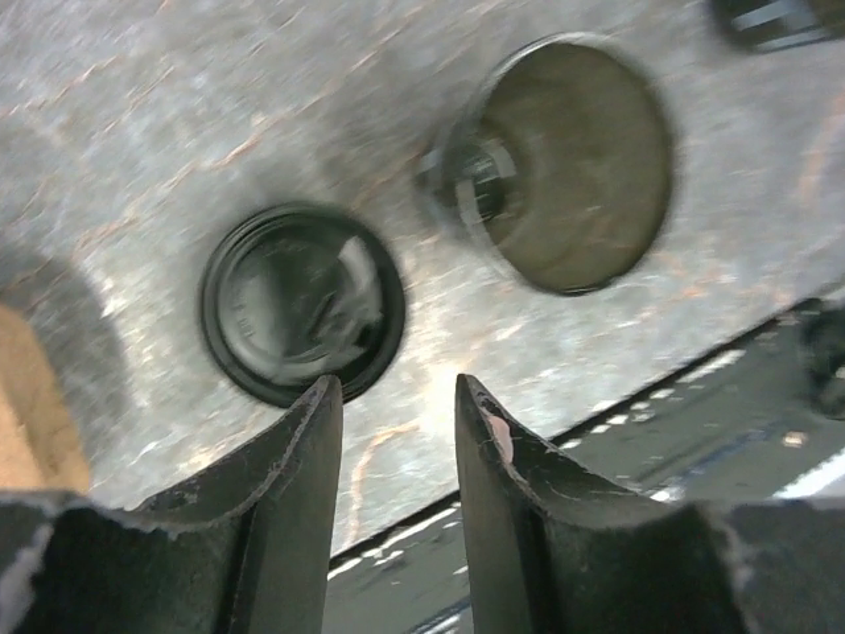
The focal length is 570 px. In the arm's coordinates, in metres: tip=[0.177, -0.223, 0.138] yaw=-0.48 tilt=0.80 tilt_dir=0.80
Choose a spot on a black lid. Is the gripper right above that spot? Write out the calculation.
Black lid: at (303, 300)
Where the gripper would land: (321, 325)
Offset right in the image ≈ -0.007 m
Offset up in the image ≈ 0.012 m
Image right, in the arm's axes = (cos(yaw), sin(yaw)) = (cos(-0.48), sin(-0.48)) = (0.887, -0.462)
Image up, in the arm's axes = (-sin(yaw), cos(yaw)) = (0.462, 0.887)
Move = offset right × image right + offset up × image up = -0.007 × (0.887, -0.462) + 0.012 × (0.462, 0.887) = (-0.001, 0.014) m
Goal = tip + move = (0.177, -0.223) + (-0.001, 0.014) = (0.176, -0.209) m
Length of the move = √((-0.001)² + 0.014²) = 0.014 m
Lined up (within 0.02 m)? 0.014 < 0.02, so yes
